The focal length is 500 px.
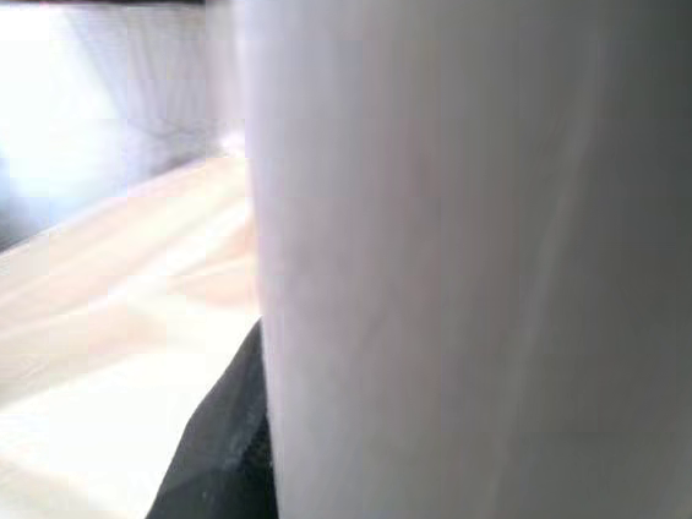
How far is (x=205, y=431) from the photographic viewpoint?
6.4 centimetres

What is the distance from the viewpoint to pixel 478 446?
0.05m

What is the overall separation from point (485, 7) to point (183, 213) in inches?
11.77

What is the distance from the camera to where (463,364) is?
0.170ft

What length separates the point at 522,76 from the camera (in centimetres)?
4.3

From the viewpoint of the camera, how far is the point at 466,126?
4.5cm

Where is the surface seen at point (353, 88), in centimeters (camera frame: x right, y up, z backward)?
(0.1, 1.7, -4.9)

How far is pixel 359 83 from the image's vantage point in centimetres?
4.8

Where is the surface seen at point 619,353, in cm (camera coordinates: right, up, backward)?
(2.7, -0.9, -4.9)

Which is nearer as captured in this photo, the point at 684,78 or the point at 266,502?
the point at 684,78

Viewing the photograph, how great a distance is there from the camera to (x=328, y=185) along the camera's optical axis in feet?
0.17

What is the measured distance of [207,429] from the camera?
64 mm

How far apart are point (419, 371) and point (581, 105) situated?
3.1 cm

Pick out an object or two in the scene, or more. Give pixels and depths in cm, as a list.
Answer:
- leg [485,256]: 4.8 cm

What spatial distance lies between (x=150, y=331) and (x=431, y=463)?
21.0cm

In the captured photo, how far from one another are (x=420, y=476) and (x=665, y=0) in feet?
0.17
